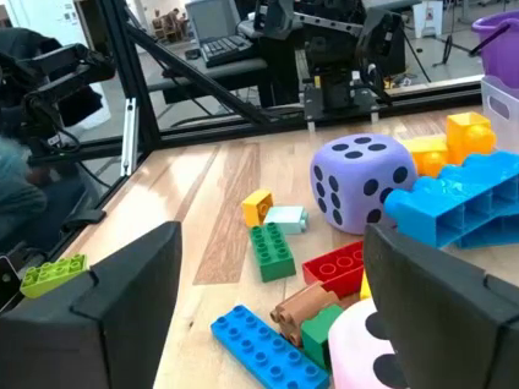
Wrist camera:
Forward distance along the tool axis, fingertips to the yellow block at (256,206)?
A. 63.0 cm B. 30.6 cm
B
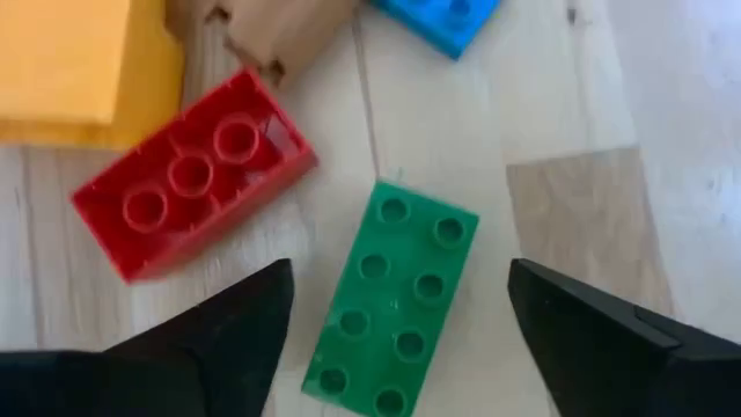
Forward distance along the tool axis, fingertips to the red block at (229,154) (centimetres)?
0.9 cm.
